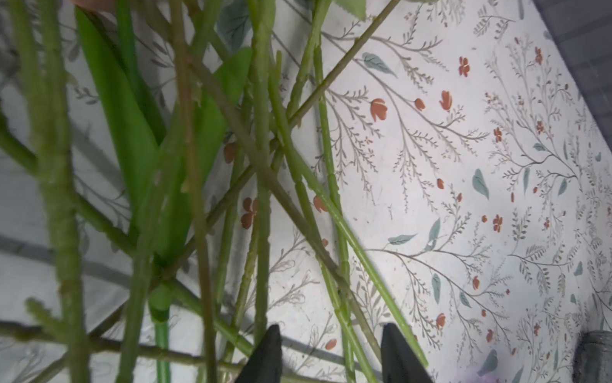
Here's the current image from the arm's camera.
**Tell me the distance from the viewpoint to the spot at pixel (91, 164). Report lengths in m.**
Approximately 0.114 meters.

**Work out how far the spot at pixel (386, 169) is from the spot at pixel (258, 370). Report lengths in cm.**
I get 14.1 centimeters.

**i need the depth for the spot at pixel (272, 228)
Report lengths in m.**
The depth is 0.144 meters.

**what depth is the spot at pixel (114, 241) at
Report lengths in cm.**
10.6 centimeters.

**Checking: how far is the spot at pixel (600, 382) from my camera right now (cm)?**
I'd say 28.4 centimeters.

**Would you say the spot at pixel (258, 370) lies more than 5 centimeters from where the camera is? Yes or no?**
Yes.

